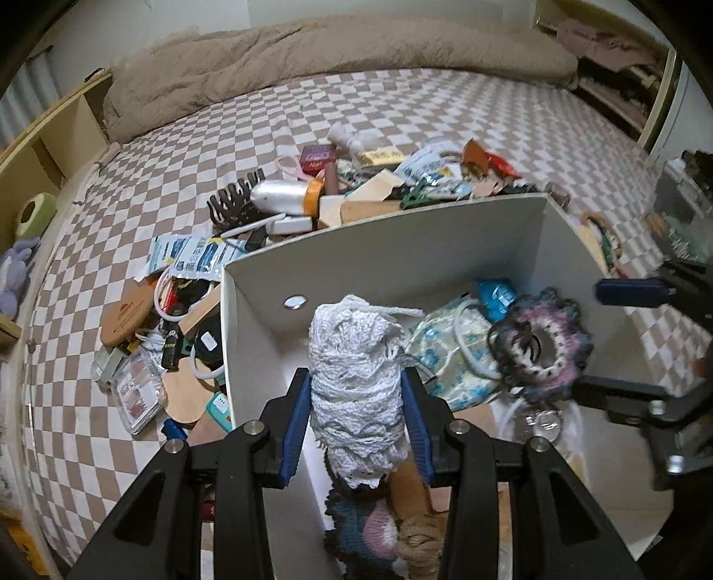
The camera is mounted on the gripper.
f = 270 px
What's the camera depth reading for point [393, 535], in centimetres? A rough figure will do. Leave out the unit.
14
How far does the camera sit from point [351, 524], in centimetres? A rough figure will do. Leave out the unit.
15
Tell me the distance between point [541, 264] and point [233, 453]. Give it in centimetres. A rough figure will do. Leave out the unit.
24
Length of the straight line joining point [351, 524] and point [481, 438], in centimetres? A rough figure will do. Leave out the unit.
15
Compare the depth of point [198, 392] and point [233, 453]; which is closer to the camera?
point [233, 453]
